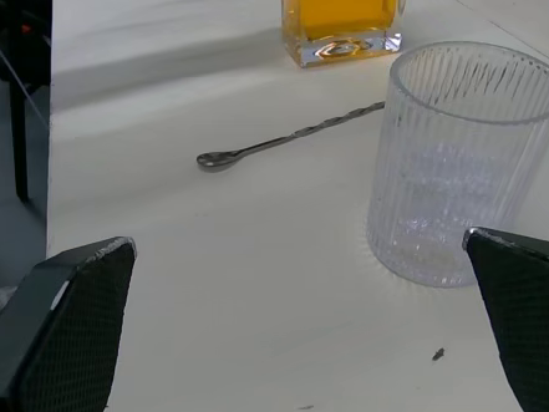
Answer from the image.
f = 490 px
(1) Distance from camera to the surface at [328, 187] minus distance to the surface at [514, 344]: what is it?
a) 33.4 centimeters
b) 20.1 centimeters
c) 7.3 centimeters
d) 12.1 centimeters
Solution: b
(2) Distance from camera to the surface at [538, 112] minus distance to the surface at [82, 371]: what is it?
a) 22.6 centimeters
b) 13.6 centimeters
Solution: b
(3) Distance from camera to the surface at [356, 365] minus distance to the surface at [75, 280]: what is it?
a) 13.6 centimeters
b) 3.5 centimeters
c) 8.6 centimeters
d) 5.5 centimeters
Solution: a
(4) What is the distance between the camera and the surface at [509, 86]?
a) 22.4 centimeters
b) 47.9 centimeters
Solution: a
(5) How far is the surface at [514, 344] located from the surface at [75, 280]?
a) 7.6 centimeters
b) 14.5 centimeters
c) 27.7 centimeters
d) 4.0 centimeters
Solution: a
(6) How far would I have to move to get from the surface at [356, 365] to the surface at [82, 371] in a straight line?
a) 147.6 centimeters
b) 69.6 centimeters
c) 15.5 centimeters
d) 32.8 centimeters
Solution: c
